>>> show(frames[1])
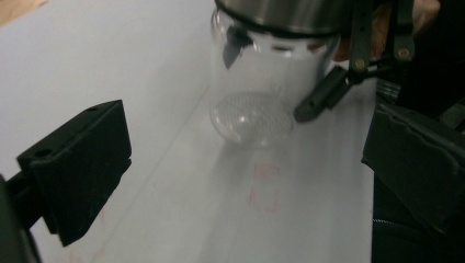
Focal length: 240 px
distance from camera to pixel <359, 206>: 22.0 cm.
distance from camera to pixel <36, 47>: 30.5 cm.
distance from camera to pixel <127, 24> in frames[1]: 35.2 cm.
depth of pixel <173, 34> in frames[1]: 34.9 cm.
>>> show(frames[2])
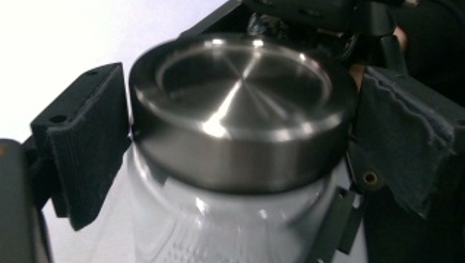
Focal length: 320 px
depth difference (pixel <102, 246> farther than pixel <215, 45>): 12.3 cm.
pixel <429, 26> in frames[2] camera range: 22.8 cm.
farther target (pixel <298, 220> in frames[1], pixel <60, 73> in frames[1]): Pixel <60, 73> in frames[1].
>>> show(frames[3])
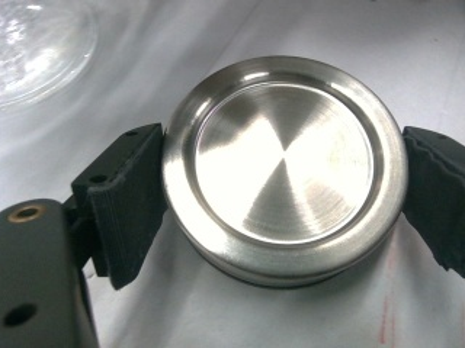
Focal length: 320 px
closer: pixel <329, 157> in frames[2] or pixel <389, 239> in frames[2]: Pixel <329, 157> in frames[2].
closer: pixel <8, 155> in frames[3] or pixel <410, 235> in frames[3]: Pixel <410, 235> in frames[3].
